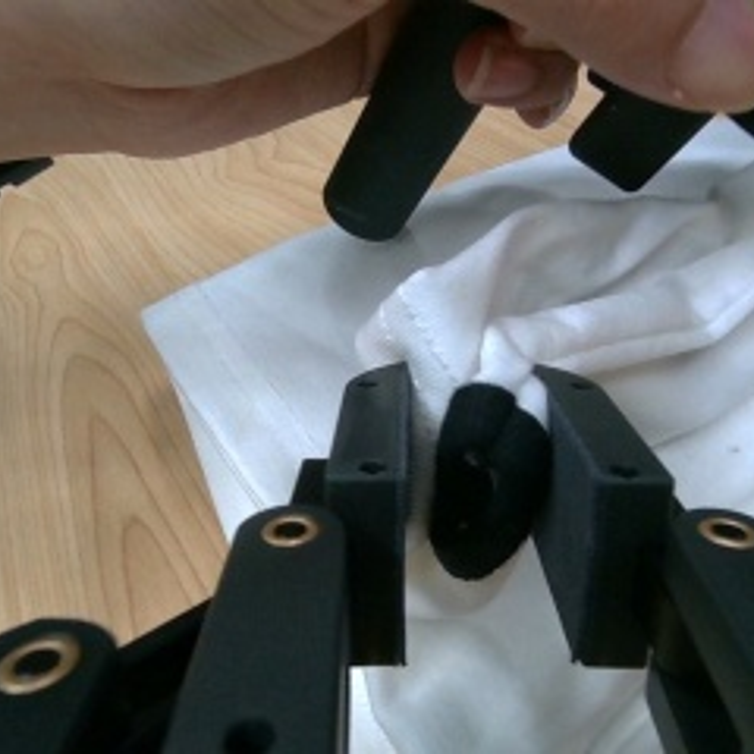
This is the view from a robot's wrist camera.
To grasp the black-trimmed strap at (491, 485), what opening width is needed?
1.4 cm

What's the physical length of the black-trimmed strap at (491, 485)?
2.6 cm

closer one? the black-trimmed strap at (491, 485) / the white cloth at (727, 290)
the black-trimmed strap

